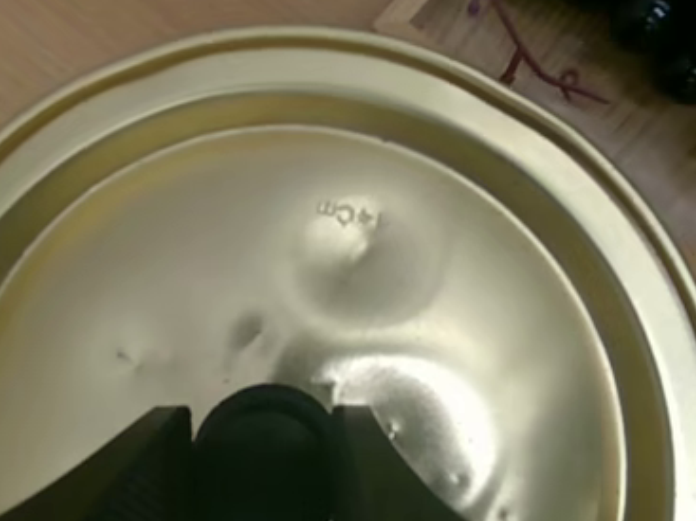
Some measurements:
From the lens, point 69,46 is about 248 mm away.
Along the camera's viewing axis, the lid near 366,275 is 152 mm out.
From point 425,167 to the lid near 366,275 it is 25 mm.
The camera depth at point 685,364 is 141 mm.
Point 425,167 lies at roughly 152 mm from the camera.
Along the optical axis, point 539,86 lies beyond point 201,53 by 85 mm.
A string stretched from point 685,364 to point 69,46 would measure 213 mm.
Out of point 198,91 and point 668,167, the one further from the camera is point 668,167.
